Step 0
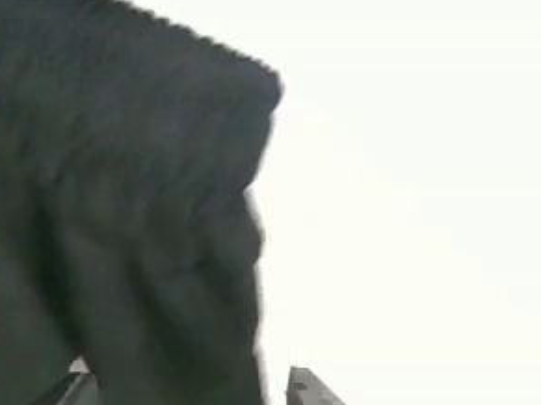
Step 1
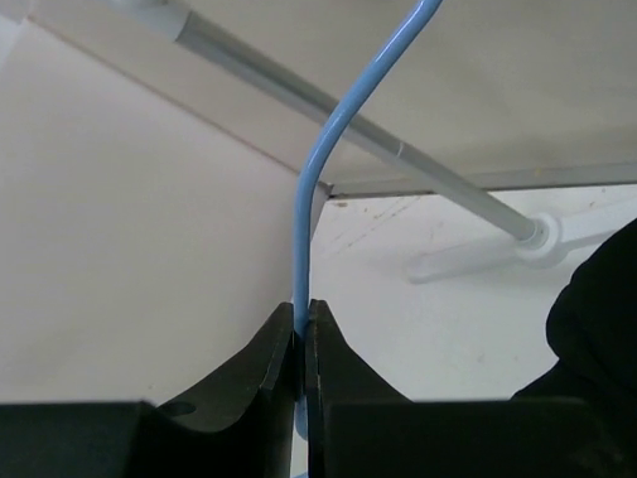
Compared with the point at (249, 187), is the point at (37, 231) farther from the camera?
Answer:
No
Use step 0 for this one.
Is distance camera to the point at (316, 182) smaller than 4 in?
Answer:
No
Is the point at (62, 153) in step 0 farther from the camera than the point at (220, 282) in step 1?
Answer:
No
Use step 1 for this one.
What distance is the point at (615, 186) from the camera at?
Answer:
20.3 in
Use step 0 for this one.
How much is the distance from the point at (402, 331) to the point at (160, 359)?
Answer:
2.5 in
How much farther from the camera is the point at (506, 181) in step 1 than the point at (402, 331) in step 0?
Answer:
17.1 in
